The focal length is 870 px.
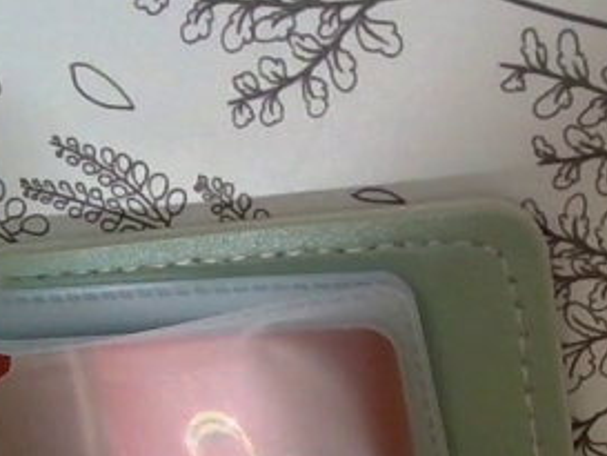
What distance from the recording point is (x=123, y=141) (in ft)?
0.296

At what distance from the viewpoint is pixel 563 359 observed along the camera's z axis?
3.21 inches

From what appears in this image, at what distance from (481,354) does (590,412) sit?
0.043 ft

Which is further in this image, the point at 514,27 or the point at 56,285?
the point at 56,285

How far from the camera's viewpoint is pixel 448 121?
7.8 centimetres

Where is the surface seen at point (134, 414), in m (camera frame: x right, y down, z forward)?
(-0.018, 0.020, 0.095)

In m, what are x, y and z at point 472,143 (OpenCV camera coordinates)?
(0.015, -0.008, 0.077)

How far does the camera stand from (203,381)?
0.090 meters

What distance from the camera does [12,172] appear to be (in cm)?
9.6

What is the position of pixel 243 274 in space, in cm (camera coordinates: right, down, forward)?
(-0.6, 0.5, 8.9)

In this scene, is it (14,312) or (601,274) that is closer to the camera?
(601,274)

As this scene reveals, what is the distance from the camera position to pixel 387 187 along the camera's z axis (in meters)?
0.082

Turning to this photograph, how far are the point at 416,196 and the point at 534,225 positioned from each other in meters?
0.011

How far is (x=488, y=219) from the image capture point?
7.8 cm

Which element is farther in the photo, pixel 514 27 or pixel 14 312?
pixel 14 312

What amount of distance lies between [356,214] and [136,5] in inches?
1.10

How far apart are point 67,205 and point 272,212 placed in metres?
0.023

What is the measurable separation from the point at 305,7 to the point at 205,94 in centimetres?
1.3

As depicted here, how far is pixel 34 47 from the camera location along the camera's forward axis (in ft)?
0.295

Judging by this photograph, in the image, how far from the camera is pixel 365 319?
83mm

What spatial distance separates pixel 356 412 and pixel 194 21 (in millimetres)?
40
